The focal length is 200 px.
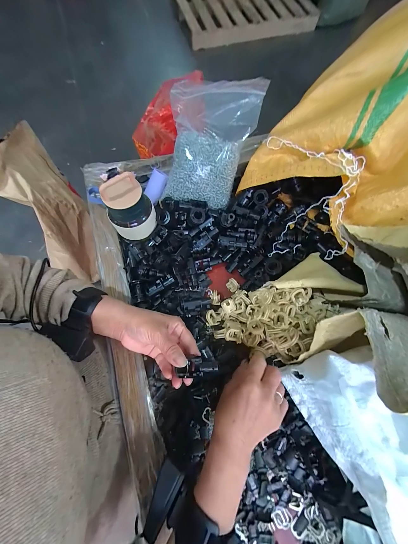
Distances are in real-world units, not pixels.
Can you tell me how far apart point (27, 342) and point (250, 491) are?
0.337 metres

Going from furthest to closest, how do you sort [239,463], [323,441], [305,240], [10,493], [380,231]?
1. [305,240]
2. [380,231]
3. [323,441]
4. [239,463]
5. [10,493]

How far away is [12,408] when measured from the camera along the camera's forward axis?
150mm

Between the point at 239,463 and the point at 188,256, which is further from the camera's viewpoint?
the point at 188,256

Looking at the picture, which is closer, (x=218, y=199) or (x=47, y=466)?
(x=47, y=466)

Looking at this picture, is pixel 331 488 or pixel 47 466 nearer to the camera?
pixel 47 466

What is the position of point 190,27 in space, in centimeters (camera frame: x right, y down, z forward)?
(-12.1, -224.0, 179.5)

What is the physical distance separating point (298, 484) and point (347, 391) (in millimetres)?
150

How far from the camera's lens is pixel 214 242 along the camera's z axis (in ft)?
1.179

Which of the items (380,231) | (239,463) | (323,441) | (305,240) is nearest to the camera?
(239,463)

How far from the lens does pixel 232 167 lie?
1.137 ft

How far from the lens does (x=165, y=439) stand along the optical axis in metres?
0.288

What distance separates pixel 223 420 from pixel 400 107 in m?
0.458

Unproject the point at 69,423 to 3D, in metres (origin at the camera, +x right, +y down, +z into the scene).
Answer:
(-0.123, 0.139, 0.180)

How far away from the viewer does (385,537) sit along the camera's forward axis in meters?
0.200

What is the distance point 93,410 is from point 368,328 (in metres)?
0.362

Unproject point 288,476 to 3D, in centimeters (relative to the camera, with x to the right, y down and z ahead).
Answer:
(11.8, 28.6, 27.4)

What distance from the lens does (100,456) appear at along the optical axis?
0.832 ft

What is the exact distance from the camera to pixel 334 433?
232 mm

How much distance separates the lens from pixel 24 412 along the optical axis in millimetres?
154

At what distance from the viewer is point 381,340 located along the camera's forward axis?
22.5cm

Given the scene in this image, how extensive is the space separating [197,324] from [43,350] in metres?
0.201
